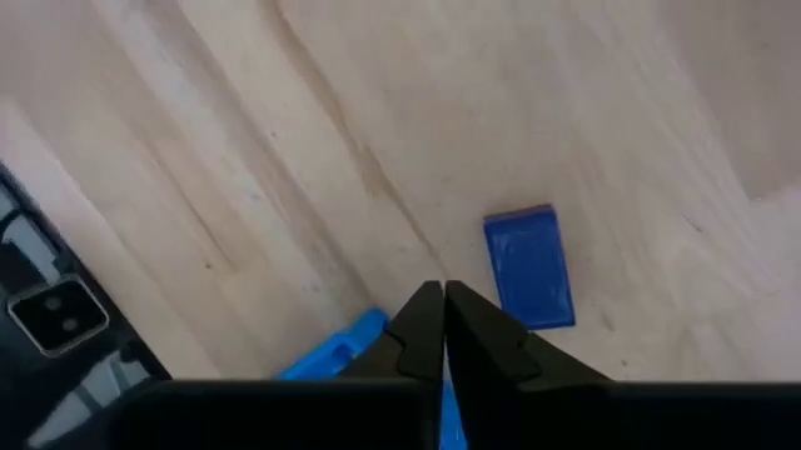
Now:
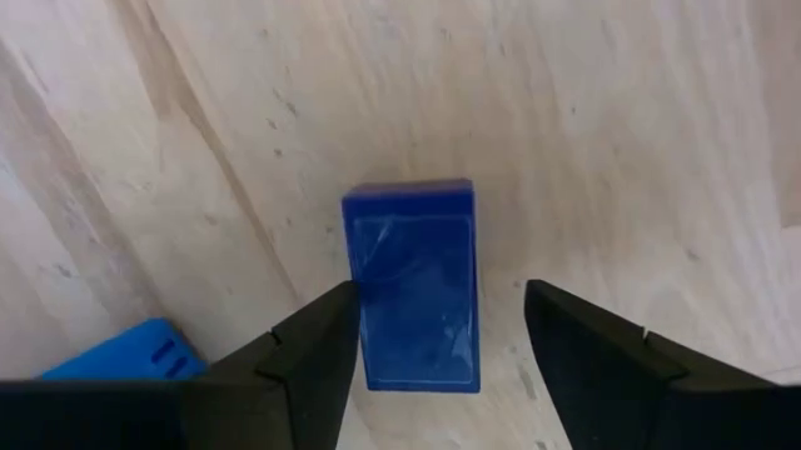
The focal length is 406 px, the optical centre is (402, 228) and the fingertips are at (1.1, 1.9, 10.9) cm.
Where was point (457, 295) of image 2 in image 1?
[553, 270]
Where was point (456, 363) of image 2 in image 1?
[559, 308]
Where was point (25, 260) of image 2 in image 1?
[295, 283]
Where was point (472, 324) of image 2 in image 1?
[565, 284]
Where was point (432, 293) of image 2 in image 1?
[538, 271]
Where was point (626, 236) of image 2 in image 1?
[650, 220]
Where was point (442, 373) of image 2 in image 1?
[552, 316]
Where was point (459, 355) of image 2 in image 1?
[560, 304]
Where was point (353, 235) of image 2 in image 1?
[492, 246]
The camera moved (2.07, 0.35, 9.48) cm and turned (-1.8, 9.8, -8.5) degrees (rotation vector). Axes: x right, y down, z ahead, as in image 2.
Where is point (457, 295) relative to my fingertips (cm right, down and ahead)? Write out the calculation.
In image 1: (553, 270)
Lens distortion: small
With the camera's turn undone = (553, 270) rotated by (1.8, -9.8, 8.5) degrees = (471, 271)
Disparity in y = 271 - 295 = -24 px
Pixels from centre = 271 - 228 = 43 px
Depth = (focal length * move down - pixels from centre * move ahead) / disparity = (406 * 0.35 - 43 * 9.48) / (-24) = (142.1 - 407.64) / (-24) = -265.54 / (-24) = 11.1 cm
Right of the camera = (x - centre x) * depth / focal length = (457 - 402) * 11.1 / 406 = 1.5 cm
Down from the camera = (y - centre y) * depth / focal length = (295 - 228) * 11.1 / 406 = 1.8 cm
From the fingertips = (right, down, depth) - fingertips = (1.5, 1.8, 11.1) - (1.1, 1.9, 10.9) = (0.4, -0.1, 0.2) cm
Between the fingers? yes
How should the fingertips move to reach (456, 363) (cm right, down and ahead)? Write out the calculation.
In image 1: (559, 308)
Lens distortion: small
With the camera's turn undone = (559, 308) rotated by (1.8, -9.8, 8.5) degrees = (471, 308)
Disparity in y = 308 - 363 = -55 px
Pixels from centre = 308 - 228 = 80 px
Depth = (focal length * move down - pixels from centre * move ahead) / disparity = (406 * 0.35 - 80 * 9.48) / (-55) = (142.1 - 758.4) / (-55) = -616.3 / (-55) = 11.2 cm
Right of the camera = (x - centre x) * depth / focal length = (456 - 402) * 11.2 / 406 = 1.5 cm
Down from the camera = (y - centre y) * depth / focal length = (363 - 228) * 11.2 / 406 = 3.7 cm
From the fingertips = (right, down, depth) - fingertips = (1.5, 3.7, 11.2) - (1.1, 1.9, 10.9) = (0.4, 1.8, 0.3) cm
Between the fingers? no
